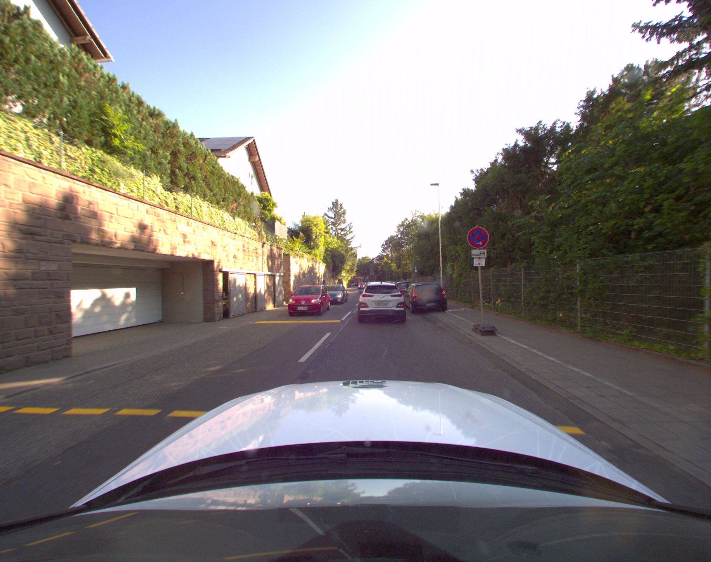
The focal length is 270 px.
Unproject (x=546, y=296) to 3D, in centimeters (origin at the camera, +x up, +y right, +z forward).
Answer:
(-51, 570, 814)

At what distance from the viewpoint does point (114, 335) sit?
825 centimetres

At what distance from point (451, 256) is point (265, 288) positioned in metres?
12.1

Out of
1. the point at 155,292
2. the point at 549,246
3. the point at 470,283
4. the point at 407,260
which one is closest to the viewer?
the point at 549,246

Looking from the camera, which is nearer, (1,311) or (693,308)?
(1,311)

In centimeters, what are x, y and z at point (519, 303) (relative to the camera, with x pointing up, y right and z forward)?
(-86, 588, 985)

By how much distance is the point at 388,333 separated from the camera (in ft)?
25.9

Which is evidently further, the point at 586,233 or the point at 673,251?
the point at 586,233

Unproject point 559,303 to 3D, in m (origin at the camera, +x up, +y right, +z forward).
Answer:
(-0.68, 5.61, 7.47)

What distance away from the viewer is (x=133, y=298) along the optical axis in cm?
984

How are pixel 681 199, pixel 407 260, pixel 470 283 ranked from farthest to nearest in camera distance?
pixel 407 260 > pixel 470 283 > pixel 681 199

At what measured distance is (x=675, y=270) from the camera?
5.26 metres

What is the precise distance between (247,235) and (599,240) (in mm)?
13818

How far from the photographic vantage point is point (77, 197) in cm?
595

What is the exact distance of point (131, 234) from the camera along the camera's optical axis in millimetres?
7212

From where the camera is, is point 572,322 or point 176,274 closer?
point 572,322

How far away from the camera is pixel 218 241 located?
11089 mm

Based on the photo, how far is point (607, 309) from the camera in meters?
6.12

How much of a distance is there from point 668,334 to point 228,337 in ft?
33.2

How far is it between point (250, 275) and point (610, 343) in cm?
1385

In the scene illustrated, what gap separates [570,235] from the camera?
7148 millimetres

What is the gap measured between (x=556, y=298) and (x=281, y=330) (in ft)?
27.2

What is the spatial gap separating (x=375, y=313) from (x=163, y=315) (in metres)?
8.88
